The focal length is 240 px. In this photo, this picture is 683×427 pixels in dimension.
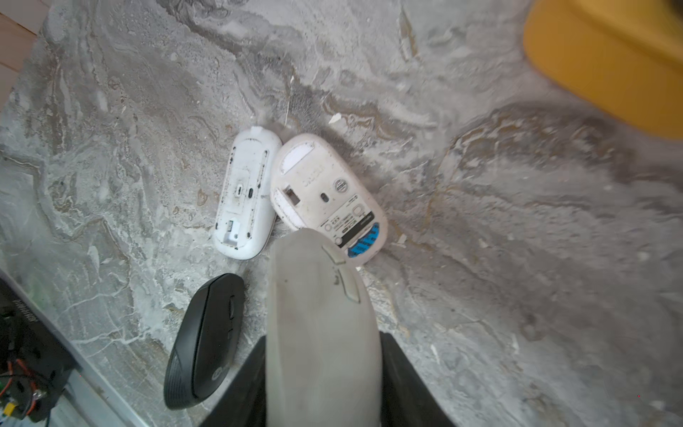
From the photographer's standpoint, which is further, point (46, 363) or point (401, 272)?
point (46, 363)

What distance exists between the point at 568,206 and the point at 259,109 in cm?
26.7

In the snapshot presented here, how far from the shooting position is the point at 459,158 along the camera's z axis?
0.191 m

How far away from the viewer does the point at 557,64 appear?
159mm

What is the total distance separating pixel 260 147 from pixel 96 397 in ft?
0.982

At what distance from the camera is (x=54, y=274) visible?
0.281 meters

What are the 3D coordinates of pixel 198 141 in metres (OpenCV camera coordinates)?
(-0.136, -0.068, 0.252)

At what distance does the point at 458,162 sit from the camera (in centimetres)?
19.1

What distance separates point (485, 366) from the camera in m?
0.172

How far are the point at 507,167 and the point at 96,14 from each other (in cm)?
51.0

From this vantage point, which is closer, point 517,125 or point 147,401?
point 517,125

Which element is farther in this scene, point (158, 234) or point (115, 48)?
point (115, 48)

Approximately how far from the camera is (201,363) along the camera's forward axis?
0.168 meters

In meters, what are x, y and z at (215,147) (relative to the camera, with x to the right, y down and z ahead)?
(-0.116, -0.061, 0.247)

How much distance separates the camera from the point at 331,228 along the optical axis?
0.178 meters

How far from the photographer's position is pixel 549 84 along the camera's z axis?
0.181 metres

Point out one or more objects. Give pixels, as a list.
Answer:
- grey mouse [317,306]

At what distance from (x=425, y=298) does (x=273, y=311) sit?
155 millimetres
